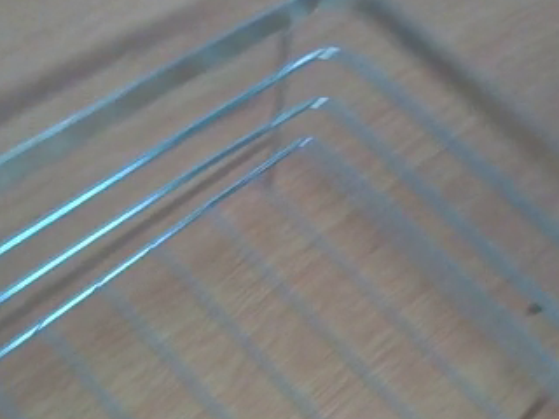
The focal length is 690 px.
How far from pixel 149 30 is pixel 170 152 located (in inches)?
3.42

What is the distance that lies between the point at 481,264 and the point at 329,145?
106mm

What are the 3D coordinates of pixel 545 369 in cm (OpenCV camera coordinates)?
(13.5, 8.1, 34.0)

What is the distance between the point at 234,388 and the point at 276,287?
0.182 feet

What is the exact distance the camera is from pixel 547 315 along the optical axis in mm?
356

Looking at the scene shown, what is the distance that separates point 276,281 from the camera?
337 millimetres

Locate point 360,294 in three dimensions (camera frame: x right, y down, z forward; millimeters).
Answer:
(41, 43, 342)

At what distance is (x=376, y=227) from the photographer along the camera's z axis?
36.4 centimetres

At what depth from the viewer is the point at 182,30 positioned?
40.9 cm

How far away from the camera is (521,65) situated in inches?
17.68

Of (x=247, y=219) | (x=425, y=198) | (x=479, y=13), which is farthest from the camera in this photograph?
(x=479, y=13)

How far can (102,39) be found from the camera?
0.395 meters

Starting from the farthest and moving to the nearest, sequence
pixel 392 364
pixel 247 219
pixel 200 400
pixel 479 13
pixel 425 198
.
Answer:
pixel 479 13
pixel 425 198
pixel 247 219
pixel 392 364
pixel 200 400

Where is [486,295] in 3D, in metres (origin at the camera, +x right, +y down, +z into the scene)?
(0.108, 0.046, 0.355)

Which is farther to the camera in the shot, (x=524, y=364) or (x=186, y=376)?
(x=524, y=364)

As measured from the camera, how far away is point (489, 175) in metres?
0.397

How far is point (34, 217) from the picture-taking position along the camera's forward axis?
1.084 feet

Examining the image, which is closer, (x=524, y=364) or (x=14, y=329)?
(x=14, y=329)

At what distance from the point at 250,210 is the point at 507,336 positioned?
0.146m

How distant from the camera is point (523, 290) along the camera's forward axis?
1.184ft

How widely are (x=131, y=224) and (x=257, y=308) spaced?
0.075 m

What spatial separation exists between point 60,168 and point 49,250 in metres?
0.047

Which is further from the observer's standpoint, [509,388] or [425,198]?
[425,198]
